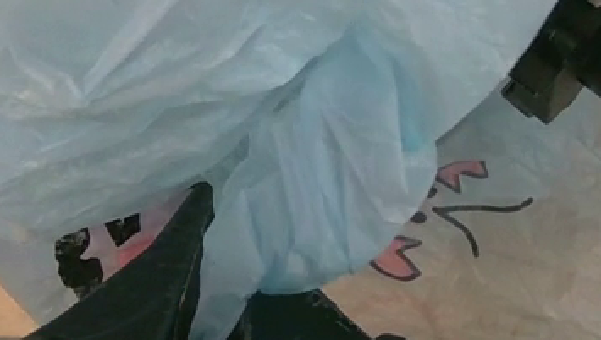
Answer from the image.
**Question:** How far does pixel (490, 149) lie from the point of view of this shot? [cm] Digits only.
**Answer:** 28.5

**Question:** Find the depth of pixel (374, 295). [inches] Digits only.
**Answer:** 11.9

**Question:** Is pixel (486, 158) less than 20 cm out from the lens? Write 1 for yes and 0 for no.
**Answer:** 0

